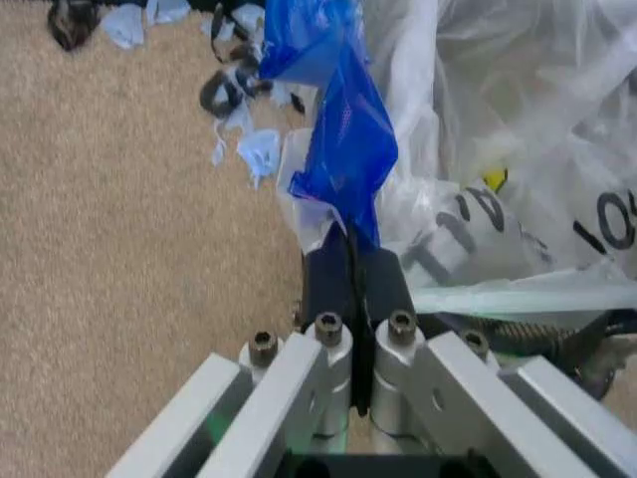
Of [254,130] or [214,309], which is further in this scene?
[254,130]

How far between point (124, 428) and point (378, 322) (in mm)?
374

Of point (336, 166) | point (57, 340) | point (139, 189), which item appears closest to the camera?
point (336, 166)

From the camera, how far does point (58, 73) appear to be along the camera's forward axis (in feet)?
1.427

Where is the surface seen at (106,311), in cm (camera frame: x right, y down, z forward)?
(-24.6, 6.1, 37.9)

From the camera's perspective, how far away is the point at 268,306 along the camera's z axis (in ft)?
1.358

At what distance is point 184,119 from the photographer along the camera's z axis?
45.1 centimetres

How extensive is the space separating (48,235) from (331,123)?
42.1 cm

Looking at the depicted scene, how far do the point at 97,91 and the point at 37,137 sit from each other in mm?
84

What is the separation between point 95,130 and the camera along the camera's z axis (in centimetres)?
42.6

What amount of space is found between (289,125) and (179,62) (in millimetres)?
173

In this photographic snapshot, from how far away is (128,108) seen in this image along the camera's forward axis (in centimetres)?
44.1

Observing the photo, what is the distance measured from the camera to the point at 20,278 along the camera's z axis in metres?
0.371

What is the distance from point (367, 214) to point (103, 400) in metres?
0.372

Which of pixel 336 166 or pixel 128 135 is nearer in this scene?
pixel 336 166

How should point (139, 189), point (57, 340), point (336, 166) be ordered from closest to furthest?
point (336, 166)
point (57, 340)
point (139, 189)

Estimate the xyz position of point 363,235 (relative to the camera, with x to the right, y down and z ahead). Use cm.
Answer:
(1.9, -0.2, 12.4)

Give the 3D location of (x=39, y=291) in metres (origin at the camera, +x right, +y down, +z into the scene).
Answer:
(-0.317, 0.043, 0.371)

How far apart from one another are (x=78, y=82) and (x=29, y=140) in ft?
0.272

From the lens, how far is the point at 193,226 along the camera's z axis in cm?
42.0

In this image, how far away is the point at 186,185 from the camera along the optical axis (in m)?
0.431

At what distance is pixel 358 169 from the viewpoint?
12.2 centimetres
